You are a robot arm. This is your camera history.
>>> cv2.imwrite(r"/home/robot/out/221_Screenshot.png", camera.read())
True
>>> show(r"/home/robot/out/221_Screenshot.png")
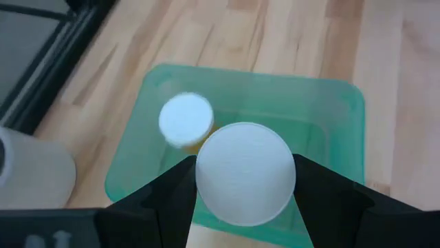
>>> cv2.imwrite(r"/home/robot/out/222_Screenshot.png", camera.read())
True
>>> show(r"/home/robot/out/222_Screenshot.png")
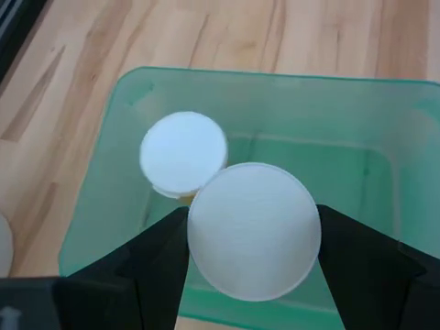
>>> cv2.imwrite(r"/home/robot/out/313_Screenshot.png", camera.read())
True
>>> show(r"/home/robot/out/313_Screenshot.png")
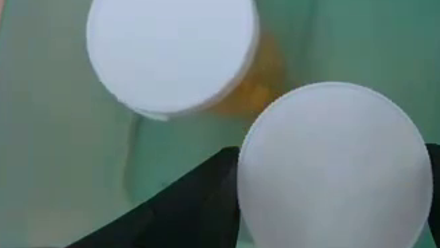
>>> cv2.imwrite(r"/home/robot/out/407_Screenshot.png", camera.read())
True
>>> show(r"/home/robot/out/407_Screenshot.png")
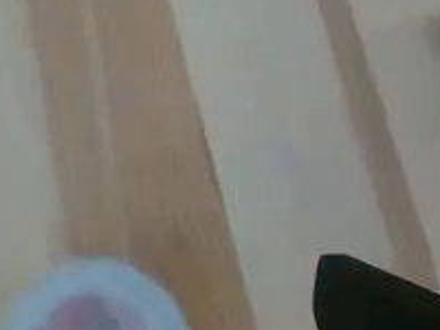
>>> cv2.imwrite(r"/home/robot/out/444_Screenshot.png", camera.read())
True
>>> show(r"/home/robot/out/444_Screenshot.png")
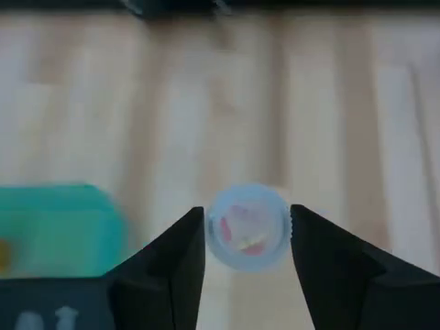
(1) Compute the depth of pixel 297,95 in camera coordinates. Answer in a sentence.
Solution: The depth of pixel 297,95 is 30.9 centimetres.
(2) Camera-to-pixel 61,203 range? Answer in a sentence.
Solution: The photo places pixel 61,203 at a depth of 26.5 centimetres.
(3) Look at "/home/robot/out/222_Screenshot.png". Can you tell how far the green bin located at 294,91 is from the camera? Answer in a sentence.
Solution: The distance from the camera to the green bin located at 294,91 comes out to 17.4 centimetres.
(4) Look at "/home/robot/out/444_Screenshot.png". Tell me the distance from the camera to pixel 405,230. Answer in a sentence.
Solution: The camera is separated from pixel 405,230 by 25.3 centimetres.
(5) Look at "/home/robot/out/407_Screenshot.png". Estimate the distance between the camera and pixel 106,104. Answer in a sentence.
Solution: The scene depth at pixel 106,104 is 17.6 centimetres.
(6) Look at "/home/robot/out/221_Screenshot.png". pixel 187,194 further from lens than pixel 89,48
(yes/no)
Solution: No
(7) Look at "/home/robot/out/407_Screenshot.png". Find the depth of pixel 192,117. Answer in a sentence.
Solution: From the lens, pixel 192,117 is about 17.9 centimetres away.
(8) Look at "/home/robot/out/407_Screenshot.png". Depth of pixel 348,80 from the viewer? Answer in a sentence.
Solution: In camera coordinates, pixel 348,80 has a depth of 18.8 centimetres.
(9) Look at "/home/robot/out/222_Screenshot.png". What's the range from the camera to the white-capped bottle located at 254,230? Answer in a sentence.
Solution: The white-capped bottle located at 254,230 is at a depth of 9.5 centimetres.
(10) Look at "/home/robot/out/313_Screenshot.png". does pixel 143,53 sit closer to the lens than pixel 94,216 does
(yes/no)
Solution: Yes
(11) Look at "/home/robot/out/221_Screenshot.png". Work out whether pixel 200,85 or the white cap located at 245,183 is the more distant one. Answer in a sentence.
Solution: As for pixel 200,85 and the white cap located at 245,183, the farther away is pixel 200,85.
